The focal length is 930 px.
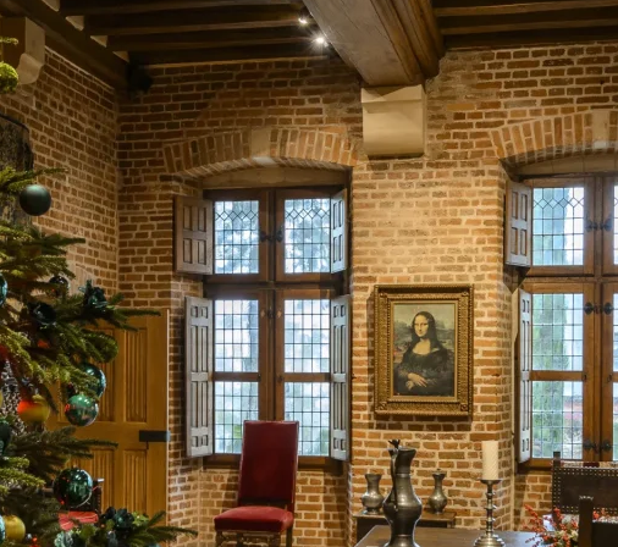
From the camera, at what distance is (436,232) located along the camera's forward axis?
661 centimetres

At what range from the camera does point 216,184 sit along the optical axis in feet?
24.8

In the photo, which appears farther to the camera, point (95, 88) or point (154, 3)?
point (95, 88)

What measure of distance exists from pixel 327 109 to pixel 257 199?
3.64ft

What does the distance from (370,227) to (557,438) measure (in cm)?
220

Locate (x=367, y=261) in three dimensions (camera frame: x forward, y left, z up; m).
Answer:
(6.73, -0.42, 0.08)

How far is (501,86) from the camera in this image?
6568mm

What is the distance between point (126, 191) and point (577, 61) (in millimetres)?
3481

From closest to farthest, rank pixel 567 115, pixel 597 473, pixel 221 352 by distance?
pixel 597 473 → pixel 567 115 → pixel 221 352

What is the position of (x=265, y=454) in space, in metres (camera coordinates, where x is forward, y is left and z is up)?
(7.06, 0.33, -1.38)

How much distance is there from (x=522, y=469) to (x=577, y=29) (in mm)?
3217

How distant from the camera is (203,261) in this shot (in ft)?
24.5

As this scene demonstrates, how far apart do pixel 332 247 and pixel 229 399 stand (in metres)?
1.54

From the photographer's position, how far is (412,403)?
657 cm

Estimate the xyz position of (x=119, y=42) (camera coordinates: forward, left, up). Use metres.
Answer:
(6.67, 1.34, 1.63)

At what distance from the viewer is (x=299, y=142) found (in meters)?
6.90

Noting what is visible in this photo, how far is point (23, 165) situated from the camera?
5.80m

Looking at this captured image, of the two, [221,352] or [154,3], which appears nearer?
[154,3]

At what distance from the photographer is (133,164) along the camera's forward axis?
728cm

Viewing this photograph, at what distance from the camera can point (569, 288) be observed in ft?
23.3

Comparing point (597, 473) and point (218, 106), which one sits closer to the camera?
point (597, 473)

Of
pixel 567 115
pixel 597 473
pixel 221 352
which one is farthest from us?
pixel 221 352

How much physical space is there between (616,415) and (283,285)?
2.77 meters
